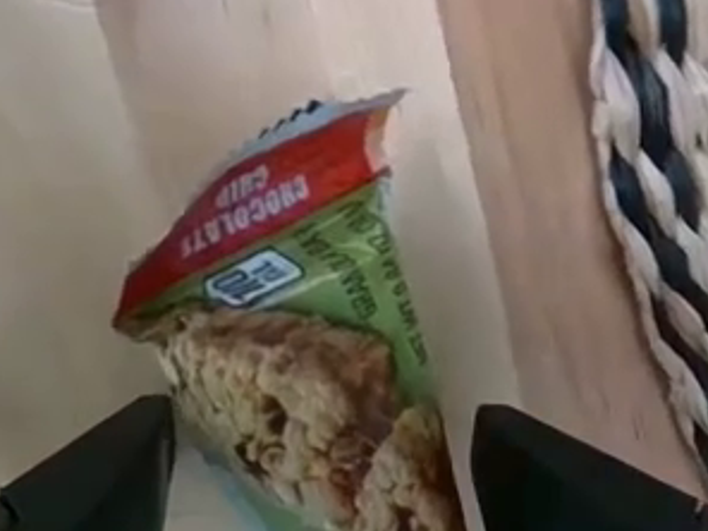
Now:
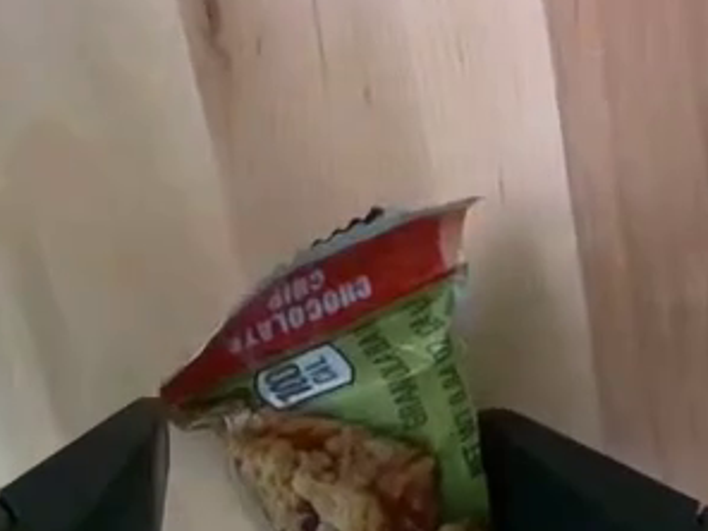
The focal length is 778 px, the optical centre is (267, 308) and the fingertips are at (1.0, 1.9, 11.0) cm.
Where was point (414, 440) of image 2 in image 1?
[368, 328]
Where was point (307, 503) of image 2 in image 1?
[273, 400]
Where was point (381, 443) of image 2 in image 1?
[339, 333]
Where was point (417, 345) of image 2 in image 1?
[358, 241]
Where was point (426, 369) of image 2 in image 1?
[371, 261]
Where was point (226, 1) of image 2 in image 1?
out of view
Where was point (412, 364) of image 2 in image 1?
[357, 257]
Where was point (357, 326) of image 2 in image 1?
[296, 230]
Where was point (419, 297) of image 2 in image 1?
[351, 201]
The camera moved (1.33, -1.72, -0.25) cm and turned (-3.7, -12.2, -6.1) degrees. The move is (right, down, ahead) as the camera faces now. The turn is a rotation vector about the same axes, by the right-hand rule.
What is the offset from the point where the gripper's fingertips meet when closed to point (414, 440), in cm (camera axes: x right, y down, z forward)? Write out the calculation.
In image 1: (368, 328)
Lens distortion: small
Without the rotation = (368, 328) rotated by (3.7, 12.2, 6.1) degrees = (544, 298)
Disparity in y = 298 - 440 = -142 px
Pixels from centre = 298 - 308 = -10 px
Depth = (focal length * move down - pixels from centre * move ahead) / disparity = (778 * (-1.72) - (-10) * (-0.25)) / (-142) = (-1338.16 - 2.5) / (-142) = -1340.66 / (-142) = 9.4 cm
Right of the camera = (x - centre x) * depth / focal length = (414 - 267) * 9.4 / 778 = 1.8 cm
Down from the camera = (y - centre y) * depth / focal length = (440 - 308) * 9.4 / 778 = 1.6 cm
Offset = (right, down, depth) - fingertips = (1.8, 1.6, 9.4) - (1.0, 1.9, 11.0) = (0.8, -0.3, -1.6) cm
Between the fingers? yes
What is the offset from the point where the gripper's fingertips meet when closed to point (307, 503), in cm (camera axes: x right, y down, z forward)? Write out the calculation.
In image 1: (273, 400)
Lens distortion: small
Without the rotation = (273, 400) rotated by (3.7, 12.2, 6.1) degrees = (433, 360)
Disparity in y = 360 - 503 = -143 px
Pixels from centre = 360 - 308 = 52 px
Depth = (focal length * move down - pixels from centre * move ahead) / disparity = (778 * (-1.72) - 52 * (-0.25)) / (-143) = (-1338.16 - (-13)) / (-143) = -1325.16 / (-143) = 9.3 cm
Right of the camera = (x - centre x) * depth / focal length = (307 - 267) * 9.3 / 778 = 0.5 cm
Down from the camera = (y - centre y) * depth / focal length = (503 - 308) * 9.3 / 778 = 2.3 cm
Offset = (right, down, depth) - fingertips = (0.5, 2.3, 9.3) - (1.0, 1.9, 11.0) = (-0.5, 0.4, -1.7) cm
Between the fingers? yes
